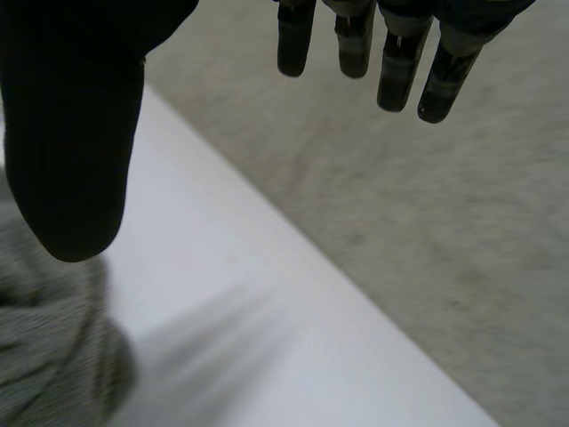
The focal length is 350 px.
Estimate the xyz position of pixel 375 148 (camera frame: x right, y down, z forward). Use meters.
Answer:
(0.173, -0.115, 0.645)

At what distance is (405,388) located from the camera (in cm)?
51.0

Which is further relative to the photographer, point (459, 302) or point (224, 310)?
point (459, 302)

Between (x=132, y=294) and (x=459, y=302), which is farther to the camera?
(x=459, y=302)

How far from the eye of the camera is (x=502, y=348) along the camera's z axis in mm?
591

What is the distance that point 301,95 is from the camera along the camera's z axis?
27.31 inches

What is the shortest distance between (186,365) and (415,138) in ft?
1.670

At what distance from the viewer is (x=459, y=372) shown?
62.5cm

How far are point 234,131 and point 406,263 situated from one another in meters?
0.448

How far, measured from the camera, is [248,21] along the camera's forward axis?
723mm

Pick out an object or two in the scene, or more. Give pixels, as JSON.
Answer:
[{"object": "towel", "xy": [44, 356]}]

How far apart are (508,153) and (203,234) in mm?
495

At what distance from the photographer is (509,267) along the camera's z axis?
0.572 metres

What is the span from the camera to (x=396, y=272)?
654 mm

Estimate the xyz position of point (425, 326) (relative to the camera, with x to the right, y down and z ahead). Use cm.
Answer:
(26.5, 21.3, 64.2)

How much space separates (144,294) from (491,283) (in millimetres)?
545

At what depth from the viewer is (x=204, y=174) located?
2.216ft

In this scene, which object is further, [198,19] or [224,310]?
[198,19]
